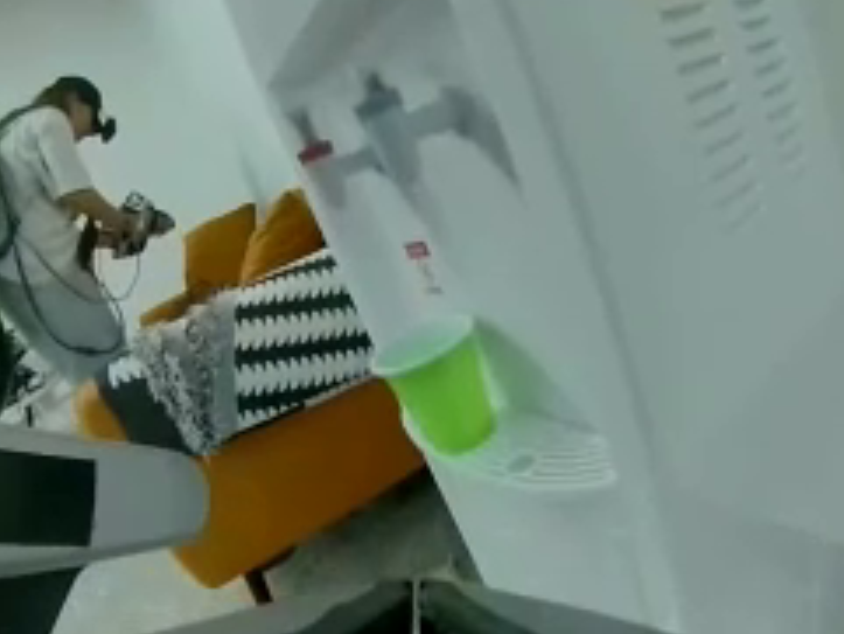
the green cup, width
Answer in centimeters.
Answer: Maybe 5.8 centimeters.
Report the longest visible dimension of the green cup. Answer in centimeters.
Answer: I make the green cup about 9.1 centimeters.
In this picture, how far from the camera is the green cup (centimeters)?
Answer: That's 31.3 centimeters.
